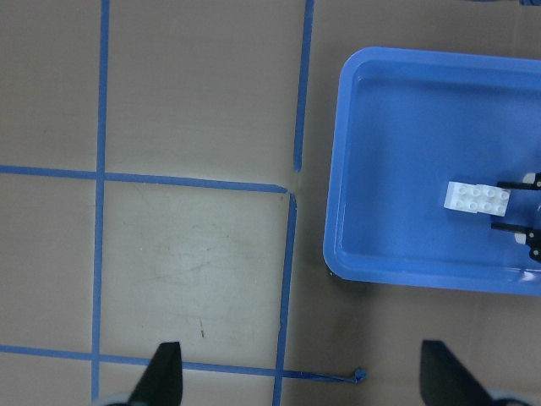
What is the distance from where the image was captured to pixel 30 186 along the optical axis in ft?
1.607

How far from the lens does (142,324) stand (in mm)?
504

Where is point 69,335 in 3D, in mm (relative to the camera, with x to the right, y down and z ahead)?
(-267, 174, 509)

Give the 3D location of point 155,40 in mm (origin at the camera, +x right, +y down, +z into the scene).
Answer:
(-141, -194, 467)

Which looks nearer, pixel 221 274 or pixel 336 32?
pixel 336 32

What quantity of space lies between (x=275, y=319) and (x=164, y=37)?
37.2 cm

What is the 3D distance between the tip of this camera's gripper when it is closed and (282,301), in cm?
34.2

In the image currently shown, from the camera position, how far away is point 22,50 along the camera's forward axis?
1.551ft

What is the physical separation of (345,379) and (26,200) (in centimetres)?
46.4

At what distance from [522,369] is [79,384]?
57.5cm

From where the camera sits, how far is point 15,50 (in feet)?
1.551

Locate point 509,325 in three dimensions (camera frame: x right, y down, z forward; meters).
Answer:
(0.295, 0.154, 0.489)

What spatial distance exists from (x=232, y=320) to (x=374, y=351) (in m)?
0.187

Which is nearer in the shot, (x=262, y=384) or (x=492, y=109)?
(x=492, y=109)

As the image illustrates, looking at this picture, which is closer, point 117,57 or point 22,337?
point 117,57

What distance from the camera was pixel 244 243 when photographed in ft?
1.604

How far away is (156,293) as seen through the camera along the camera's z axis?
1.639ft

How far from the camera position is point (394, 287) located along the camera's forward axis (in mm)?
490

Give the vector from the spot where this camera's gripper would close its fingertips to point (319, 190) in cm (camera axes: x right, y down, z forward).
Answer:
(4.4, -7.3, 31.9)

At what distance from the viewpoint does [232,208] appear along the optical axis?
0.485 m

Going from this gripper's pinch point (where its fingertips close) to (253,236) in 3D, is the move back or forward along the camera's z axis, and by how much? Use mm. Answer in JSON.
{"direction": "forward", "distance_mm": 327}

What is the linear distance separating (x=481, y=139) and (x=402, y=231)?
0.143 m

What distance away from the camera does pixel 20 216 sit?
19.46 inches

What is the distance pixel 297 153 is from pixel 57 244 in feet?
1.063

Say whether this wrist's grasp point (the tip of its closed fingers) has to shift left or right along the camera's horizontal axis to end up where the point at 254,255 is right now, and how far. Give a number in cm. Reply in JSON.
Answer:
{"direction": "left", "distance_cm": 3.6}
